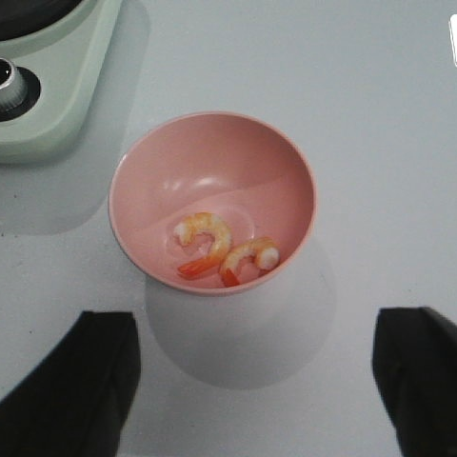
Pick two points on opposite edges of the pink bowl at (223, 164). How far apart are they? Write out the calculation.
True size: about 13.2 cm
Edges: (109, 203), (315, 203)
Size in pixels = 315 - 109 = 206 px
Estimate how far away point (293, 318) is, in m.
0.33
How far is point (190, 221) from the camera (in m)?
0.34
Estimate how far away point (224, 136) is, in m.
0.34
